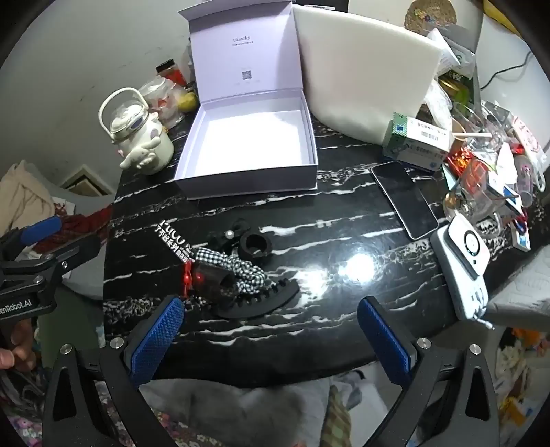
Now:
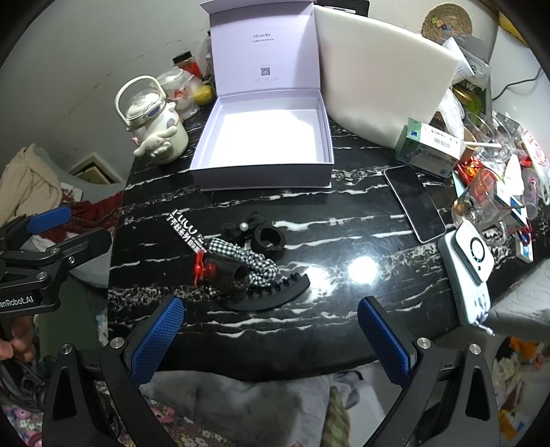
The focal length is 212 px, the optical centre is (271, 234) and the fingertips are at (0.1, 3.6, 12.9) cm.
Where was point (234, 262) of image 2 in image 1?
[221, 271]
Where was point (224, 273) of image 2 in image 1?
[212, 282]
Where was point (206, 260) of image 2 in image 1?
[194, 269]
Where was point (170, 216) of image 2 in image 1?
[158, 227]
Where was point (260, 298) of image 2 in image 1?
[250, 306]
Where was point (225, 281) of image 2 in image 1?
[213, 290]
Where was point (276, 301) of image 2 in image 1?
[266, 307]
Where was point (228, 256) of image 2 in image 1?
[215, 265]
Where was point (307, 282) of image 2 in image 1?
[296, 286]
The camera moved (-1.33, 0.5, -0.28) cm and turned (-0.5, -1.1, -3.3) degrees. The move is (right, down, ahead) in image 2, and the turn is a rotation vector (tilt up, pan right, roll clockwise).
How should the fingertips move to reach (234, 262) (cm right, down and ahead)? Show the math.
Same point in image 1: (221, 271)
Lens distortion: too large to triangulate
Depth ~ 24.3 cm
Right of the camera = (x - centre x) * depth / focal length = (234 - 271) * 24.3 / 212 = -4.2 cm
Down from the camera = (y - centre y) * depth / focal length = (262 - 234) * 24.3 / 212 = 3.2 cm
Offset = (right, down, depth) - fingertips = (-4.2, 3.2, 24.3) - (0.1, 3.6, 12.9) = (-4.3, -0.4, 11.4) cm
Between the fingers? no
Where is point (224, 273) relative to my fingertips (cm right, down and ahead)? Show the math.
Same point in image 1: (212, 282)
Lens distortion: too large to triangulate
Depth ~ 23.8 cm
Right of the camera = (x - centre x) * depth / focal length = (224 - 271) * 23.8 / 212 = -5.3 cm
Down from the camera = (y - centre y) * depth / focal length = (273 - 234) * 23.8 / 212 = 4.4 cm
Offset = (right, down, depth) - fingertips = (-5.3, 4.4, 23.8) - (0.1, 3.6, 12.9) = (-5.4, 0.8, 10.9) cm
Between the fingers? no
